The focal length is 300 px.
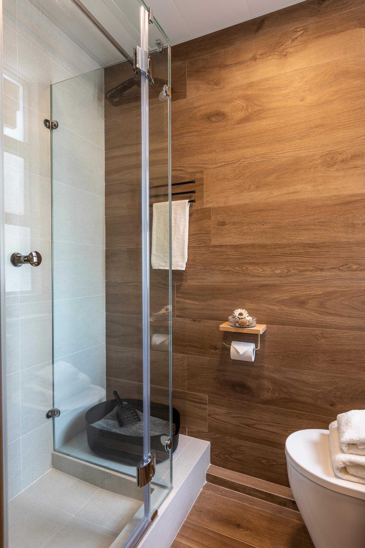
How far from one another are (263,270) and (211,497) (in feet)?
4.01

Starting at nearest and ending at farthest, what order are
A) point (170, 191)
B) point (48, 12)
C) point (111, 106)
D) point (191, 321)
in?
1. point (48, 12)
2. point (111, 106)
3. point (170, 191)
4. point (191, 321)

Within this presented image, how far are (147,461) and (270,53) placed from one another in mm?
2044

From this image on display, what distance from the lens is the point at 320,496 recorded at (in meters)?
1.07

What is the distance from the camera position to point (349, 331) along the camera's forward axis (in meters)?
1.45

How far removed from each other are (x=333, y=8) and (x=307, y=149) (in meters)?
0.67

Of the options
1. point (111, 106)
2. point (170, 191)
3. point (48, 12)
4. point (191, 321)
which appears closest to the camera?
point (48, 12)

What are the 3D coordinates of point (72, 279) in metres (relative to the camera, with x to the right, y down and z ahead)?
(-0.37, 0.02, 1.02)

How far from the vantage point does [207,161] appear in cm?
177

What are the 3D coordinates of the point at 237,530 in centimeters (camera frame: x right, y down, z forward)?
(25, 116, 137)

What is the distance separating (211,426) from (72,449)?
0.97m

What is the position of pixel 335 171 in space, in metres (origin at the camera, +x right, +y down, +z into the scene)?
(0.75, -0.50, 1.47)

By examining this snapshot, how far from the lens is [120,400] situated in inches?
43.7

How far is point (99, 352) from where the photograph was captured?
1.08 m

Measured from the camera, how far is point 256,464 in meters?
1.64

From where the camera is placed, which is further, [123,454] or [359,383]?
[359,383]

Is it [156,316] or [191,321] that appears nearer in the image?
[156,316]

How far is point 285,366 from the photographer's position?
158 centimetres

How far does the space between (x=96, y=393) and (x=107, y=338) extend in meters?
0.19

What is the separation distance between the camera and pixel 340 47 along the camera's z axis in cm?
146

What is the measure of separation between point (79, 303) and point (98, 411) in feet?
1.26

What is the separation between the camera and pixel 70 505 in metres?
0.93
